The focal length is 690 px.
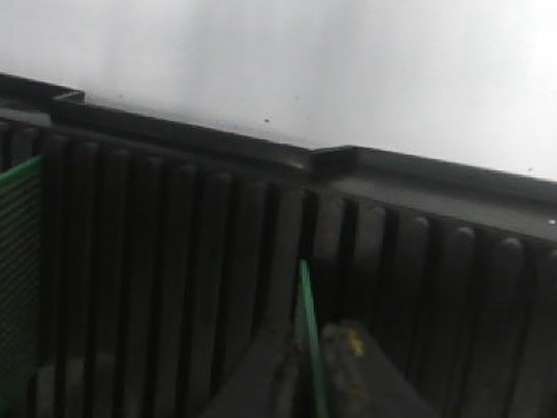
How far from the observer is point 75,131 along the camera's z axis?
0.182 metres

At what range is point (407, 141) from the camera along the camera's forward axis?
0.176 meters

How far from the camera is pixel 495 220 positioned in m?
0.144

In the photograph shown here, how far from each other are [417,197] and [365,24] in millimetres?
52

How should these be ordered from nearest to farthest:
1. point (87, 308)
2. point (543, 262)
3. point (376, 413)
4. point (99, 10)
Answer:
1. point (376, 413)
2. point (543, 262)
3. point (87, 308)
4. point (99, 10)

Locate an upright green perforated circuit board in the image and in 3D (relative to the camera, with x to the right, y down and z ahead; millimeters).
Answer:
(310, 331), at (6, 21, 119)

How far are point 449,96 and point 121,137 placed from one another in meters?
0.084

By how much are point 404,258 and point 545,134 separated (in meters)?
0.049

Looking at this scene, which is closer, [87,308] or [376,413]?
[376,413]

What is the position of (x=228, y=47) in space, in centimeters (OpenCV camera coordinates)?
(-1.4, -4.5, 19.4)

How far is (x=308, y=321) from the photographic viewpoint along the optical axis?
123 millimetres

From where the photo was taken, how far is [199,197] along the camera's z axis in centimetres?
16.6

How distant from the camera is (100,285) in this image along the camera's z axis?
18.1 cm

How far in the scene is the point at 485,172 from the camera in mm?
168

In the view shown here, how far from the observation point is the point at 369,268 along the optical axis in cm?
15.0

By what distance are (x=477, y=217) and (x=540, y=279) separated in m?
0.018

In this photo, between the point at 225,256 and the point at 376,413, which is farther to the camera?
the point at 225,256

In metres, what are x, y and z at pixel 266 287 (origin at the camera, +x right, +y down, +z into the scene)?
(-0.003, 0.018, 0.162)

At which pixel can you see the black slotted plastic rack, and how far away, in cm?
(490,315), 14.0 cm
